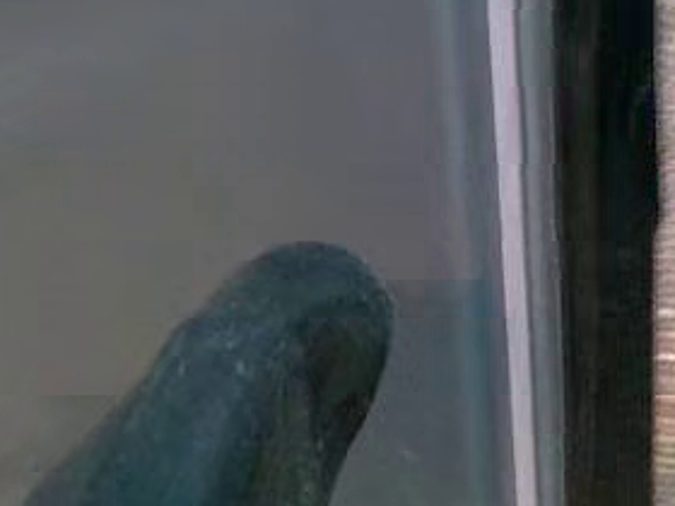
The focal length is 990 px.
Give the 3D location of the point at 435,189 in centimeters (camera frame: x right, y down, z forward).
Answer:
(1.3, -0.8, 12.5)

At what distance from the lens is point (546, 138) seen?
0.379ft

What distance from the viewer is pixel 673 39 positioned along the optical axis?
0.103 metres

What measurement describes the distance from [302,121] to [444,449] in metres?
0.053

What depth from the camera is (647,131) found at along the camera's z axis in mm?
109

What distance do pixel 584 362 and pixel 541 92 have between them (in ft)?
0.123

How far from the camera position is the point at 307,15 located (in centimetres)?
12.2

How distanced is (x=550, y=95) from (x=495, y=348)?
38 millimetres

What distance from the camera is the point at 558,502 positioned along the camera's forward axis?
14.1 centimetres

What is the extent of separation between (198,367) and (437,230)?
60 millimetres

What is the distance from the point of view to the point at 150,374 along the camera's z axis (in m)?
0.076

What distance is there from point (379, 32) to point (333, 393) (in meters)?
0.049

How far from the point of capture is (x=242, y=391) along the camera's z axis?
7.2 centimetres

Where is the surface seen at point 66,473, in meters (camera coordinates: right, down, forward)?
(-0.017, 0.014, 0.068)

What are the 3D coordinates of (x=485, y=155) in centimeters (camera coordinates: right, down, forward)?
(1.8, -1.2, 12.0)

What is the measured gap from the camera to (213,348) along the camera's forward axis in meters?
0.076

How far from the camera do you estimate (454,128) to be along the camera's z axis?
0.395ft
